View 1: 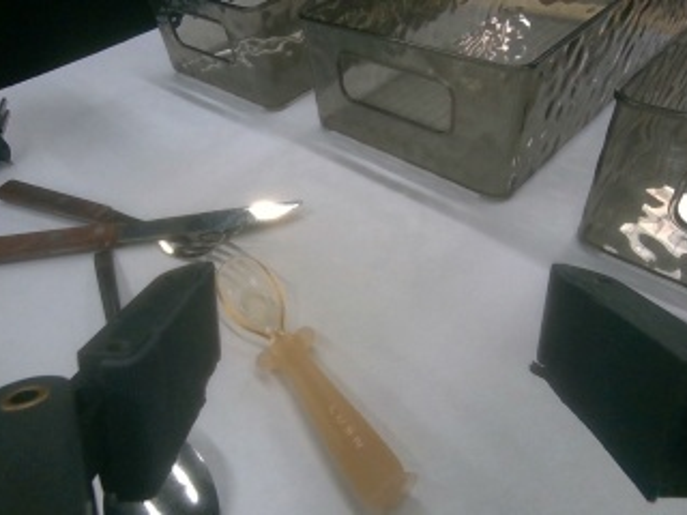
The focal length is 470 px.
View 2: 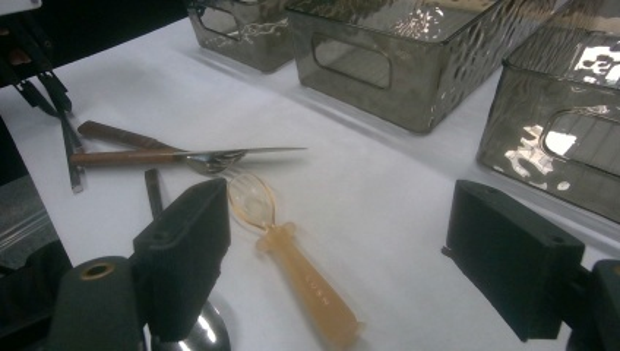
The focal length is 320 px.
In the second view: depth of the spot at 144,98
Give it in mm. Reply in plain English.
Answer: The depth of the spot at 144,98 is 355 millimetres.
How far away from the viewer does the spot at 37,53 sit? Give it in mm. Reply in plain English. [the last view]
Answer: From the lens, the spot at 37,53 is about 315 millimetres away.
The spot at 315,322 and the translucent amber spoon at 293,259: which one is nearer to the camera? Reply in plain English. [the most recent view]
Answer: Between the spot at 315,322 and the translucent amber spoon at 293,259, the one closer to the camera is the spot at 315,322.
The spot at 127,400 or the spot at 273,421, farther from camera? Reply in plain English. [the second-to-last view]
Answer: Of the spot at 127,400 and the spot at 273,421, the camera is farther from the spot at 273,421.
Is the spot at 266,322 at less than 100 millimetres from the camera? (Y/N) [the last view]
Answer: N
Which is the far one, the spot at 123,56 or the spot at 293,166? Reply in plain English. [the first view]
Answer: Between the spot at 123,56 and the spot at 293,166, the greater distance from the camera belongs to the spot at 123,56.
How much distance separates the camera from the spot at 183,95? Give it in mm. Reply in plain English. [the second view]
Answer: The spot at 183,95 appears at a camera distance of 348 millimetres.
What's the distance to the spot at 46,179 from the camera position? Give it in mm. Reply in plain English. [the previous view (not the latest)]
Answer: Along the camera's viewing axis, the spot at 46,179 is 329 millimetres out.
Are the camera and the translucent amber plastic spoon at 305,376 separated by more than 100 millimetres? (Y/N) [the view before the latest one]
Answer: Y
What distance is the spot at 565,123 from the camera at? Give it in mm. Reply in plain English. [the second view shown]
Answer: Along the camera's viewing axis, the spot at 565,123 is 170 millimetres out.
